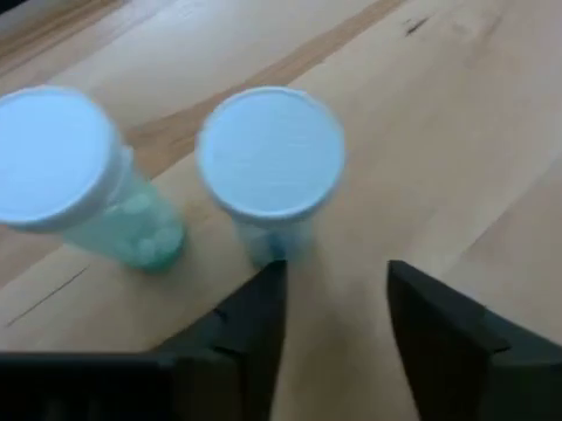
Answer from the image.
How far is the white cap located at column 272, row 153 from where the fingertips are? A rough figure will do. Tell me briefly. Looks like 56 mm.
